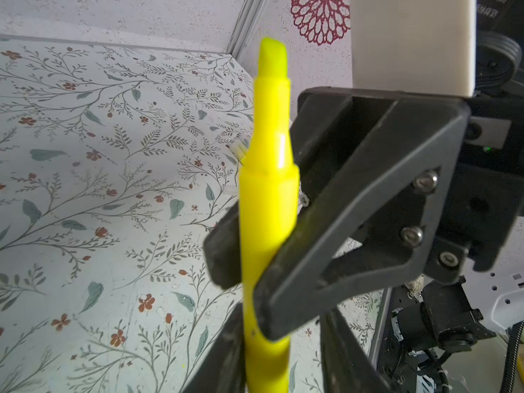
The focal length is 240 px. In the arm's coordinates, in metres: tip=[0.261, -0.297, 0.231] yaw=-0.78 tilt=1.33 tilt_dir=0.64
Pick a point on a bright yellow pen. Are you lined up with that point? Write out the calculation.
Bright yellow pen: at (268, 172)
Going straight down, the gripper lands at: (169, 392)
Gap right in the image: about -0.037 m, after correcting for the viewing angle (in raw pixels, the point is right of the landing spot)
Gap up in the image: about 0.008 m
Image right, in the arm's axes = (cos(yaw), sin(yaw)) = (cos(-0.78), sin(-0.78)) = (0.711, -0.703)
Image up, in the arm's axes = (-sin(yaw), cos(yaw)) = (0.703, 0.711)
Move = gap right * image right + gap up * image up = -0.037 * (0.711, -0.703) + 0.008 * (0.703, 0.711) = (-0.021, 0.032) m
Target = tip + move = (0.261, -0.297) + (-0.021, 0.032) = (0.240, -0.265) m
Distance to move = sqrt((-0.021)^2 + 0.032^2) = 0.038 m
Lined up (within 0.02 m)? 0.038 >= 0.02, so no
